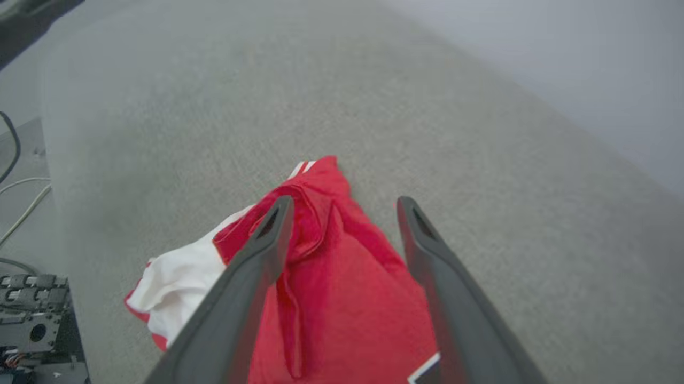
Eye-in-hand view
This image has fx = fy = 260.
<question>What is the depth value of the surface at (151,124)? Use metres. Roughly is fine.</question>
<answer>0.27 m</answer>
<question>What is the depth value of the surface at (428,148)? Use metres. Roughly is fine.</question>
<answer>0.26 m</answer>
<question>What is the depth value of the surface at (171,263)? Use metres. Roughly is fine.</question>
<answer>0.19 m</answer>
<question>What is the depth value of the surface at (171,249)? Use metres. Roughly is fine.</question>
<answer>0.21 m</answer>
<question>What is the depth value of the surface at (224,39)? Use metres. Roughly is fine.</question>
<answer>0.36 m</answer>
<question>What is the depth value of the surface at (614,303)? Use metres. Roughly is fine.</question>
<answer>0.18 m</answer>
